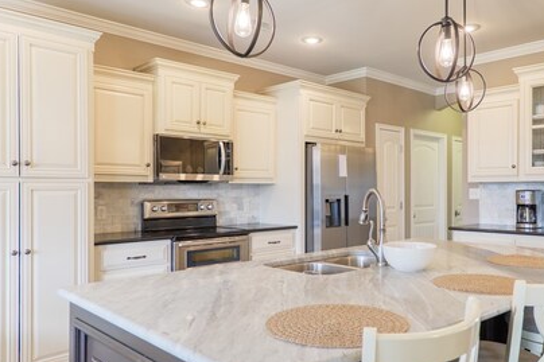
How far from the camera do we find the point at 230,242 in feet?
12.8

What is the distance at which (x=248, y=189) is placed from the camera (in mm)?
4784

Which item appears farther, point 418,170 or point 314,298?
point 418,170

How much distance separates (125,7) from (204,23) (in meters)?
0.59

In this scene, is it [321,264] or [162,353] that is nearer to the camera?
[162,353]

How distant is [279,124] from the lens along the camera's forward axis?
4657 mm

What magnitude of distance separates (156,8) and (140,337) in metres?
2.89

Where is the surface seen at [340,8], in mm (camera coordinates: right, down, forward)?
(524, -1306, 3459)

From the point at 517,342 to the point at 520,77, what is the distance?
10.8 ft

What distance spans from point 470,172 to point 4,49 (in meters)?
3.86

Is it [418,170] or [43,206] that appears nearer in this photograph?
[43,206]

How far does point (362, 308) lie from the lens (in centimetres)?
140

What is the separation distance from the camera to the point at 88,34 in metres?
3.25

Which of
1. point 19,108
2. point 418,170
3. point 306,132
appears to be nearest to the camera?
point 19,108

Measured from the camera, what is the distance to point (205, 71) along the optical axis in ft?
13.3

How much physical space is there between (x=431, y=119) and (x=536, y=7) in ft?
8.89

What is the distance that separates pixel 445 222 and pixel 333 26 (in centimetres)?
339

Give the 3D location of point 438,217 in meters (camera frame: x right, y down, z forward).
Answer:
(2.25, 0.49, 5.94)

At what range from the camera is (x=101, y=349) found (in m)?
1.57

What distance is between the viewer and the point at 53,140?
312 cm

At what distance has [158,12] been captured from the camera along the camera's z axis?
3.64 meters

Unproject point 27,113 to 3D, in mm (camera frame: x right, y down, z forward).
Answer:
(-1492, -413, 3036)

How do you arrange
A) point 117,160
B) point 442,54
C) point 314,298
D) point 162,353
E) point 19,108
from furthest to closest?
point 117,160
point 19,108
point 442,54
point 314,298
point 162,353
